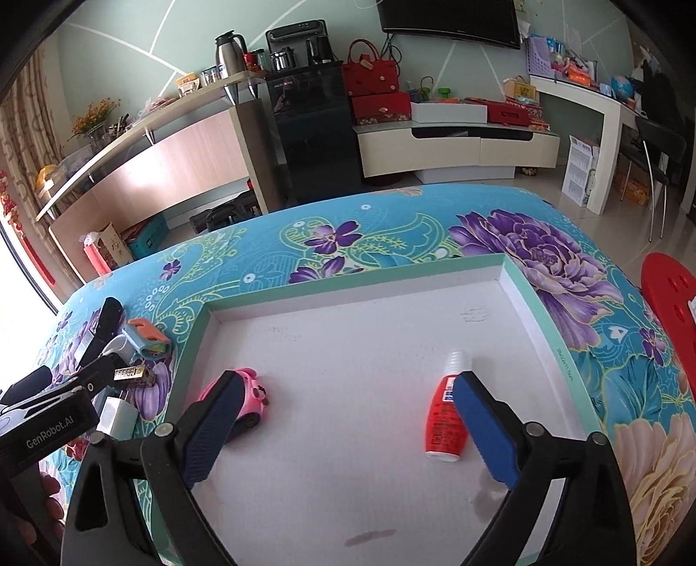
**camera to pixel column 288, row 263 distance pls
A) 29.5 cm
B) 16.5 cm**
A)

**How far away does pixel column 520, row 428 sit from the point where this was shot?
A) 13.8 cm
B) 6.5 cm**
B)

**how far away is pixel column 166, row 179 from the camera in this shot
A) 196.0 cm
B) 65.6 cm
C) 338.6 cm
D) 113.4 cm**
D)

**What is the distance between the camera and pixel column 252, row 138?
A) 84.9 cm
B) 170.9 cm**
A)

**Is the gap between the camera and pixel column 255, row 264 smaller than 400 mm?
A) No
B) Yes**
B)

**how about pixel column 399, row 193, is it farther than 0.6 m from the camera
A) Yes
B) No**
B)

